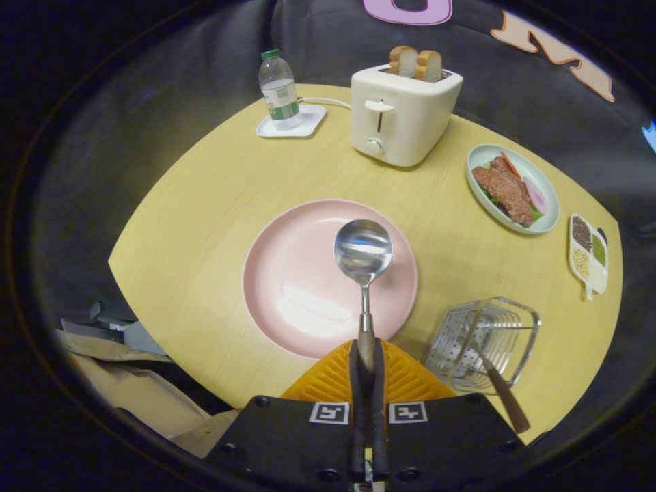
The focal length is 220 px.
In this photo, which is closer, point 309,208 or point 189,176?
point 309,208

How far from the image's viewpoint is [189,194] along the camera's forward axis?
389 millimetres

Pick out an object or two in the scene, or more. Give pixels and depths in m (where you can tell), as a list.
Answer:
- metal spoon (363, 253): 0.162 m
- water bottle (278, 89)
- pink plate (289, 273): 0.284 m
- cream toaster (399, 115): 0.229 m
- round table (200, 205): 0.370 m
- fork (497, 383)

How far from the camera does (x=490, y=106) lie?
0.351m

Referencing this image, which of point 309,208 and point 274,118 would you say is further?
point 274,118

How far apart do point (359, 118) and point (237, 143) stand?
296 millimetres

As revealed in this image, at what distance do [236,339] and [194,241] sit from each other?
0.656 ft

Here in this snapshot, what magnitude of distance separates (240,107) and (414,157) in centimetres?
77.1

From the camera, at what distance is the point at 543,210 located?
9.56 inches

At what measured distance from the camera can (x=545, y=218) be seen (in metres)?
0.245

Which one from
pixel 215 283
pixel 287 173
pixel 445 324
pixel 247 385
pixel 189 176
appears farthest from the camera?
pixel 189 176

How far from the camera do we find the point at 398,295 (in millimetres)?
244

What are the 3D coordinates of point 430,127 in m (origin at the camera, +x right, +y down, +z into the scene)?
(0.135, -0.197, 0.250)

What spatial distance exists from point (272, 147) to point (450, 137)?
14.00 inches

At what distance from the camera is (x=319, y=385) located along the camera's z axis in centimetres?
8.4

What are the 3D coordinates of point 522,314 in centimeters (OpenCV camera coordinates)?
(27.1, 11.2, 21.3)

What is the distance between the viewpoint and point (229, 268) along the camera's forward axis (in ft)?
1.018

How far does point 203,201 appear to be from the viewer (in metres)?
0.372
